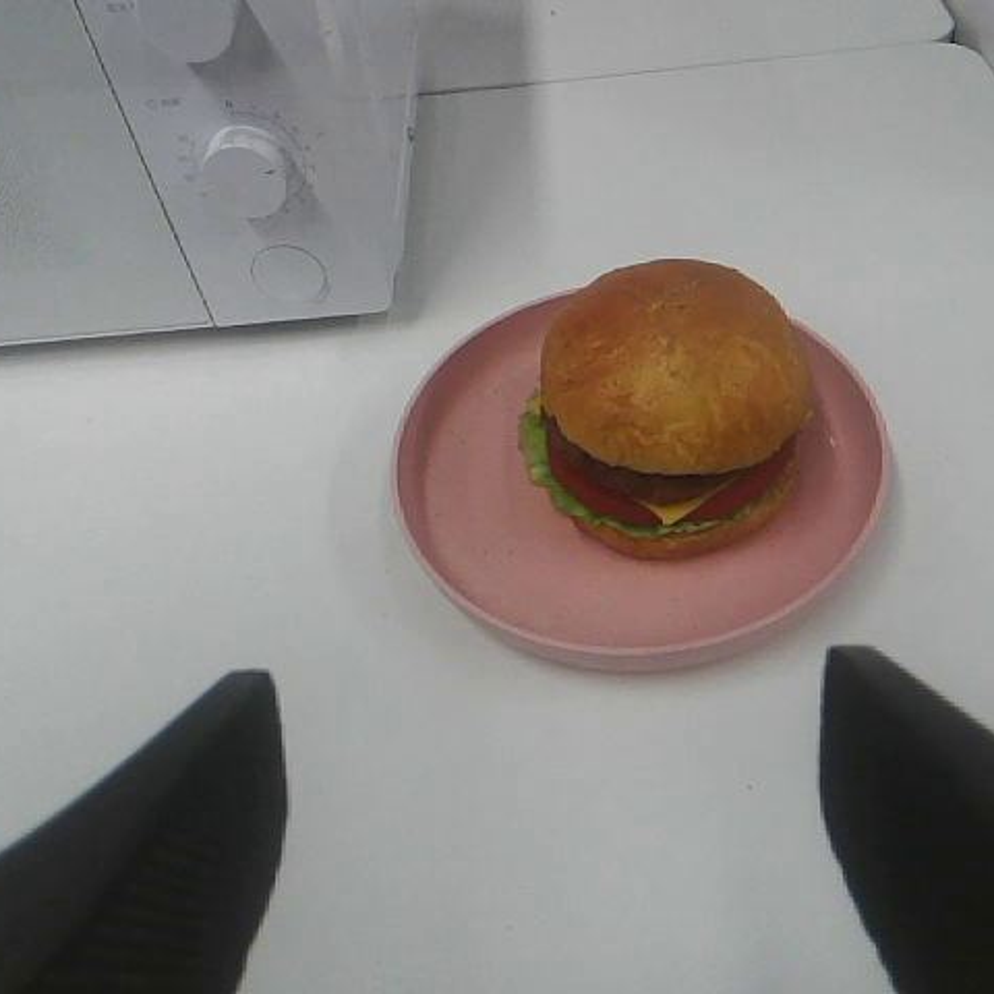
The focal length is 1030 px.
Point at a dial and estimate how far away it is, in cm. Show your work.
Pixel: (187, 30)
Edges: (143, 32), (235, 32)
Apparent size = 235 - 143 = 92 px
Actual size ~ 3.4 cm
Depth = focal length * actual size / apparent size = 1030 * 3.4 / 92 = 38.1 cm
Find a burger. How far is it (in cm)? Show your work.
Pixel: (665, 415)
Edges: (631, 553), (704, 262)
Apparent size = sqrt((704 - 631)**2 + (553 - 262)**2) = 300 px
Actual size ~ 11.7 cm
Depth = focal length * actual size / apparent size = 1030 * 11.7 / 300 = 40.2 cm
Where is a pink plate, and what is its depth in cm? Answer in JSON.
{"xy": [556, 591], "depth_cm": 42.0}
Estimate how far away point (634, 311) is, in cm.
38.2
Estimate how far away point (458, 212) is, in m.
0.615
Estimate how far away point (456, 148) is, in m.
0.663
